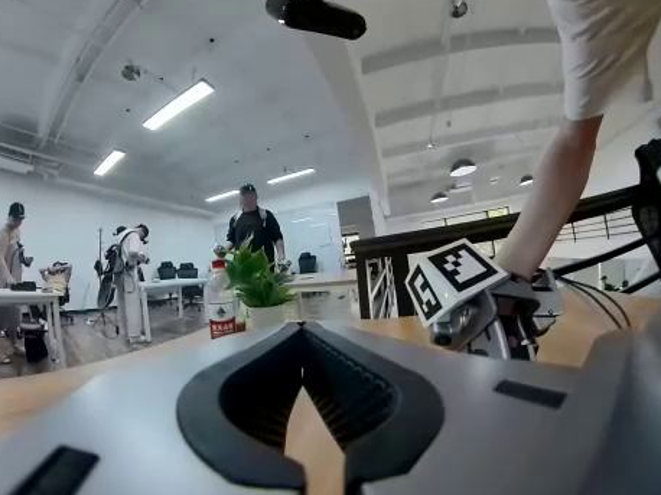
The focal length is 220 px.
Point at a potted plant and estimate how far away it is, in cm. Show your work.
Location: (259, 285)
Opposite edges: (237, 295), (279, 273)
Size in the image = sqrt((279 - 237)^2 + (295 - 273)^2) = 47 px
Real size: about 12.8 cm
Depth = focal length * real size / size in the image = 220 * 12.8 / 47 = 59.9 cm
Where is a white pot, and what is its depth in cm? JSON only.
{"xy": [261, 318], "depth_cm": 55.2}
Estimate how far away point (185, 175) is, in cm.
595.1
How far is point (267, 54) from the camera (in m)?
2.63
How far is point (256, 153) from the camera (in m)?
5.38
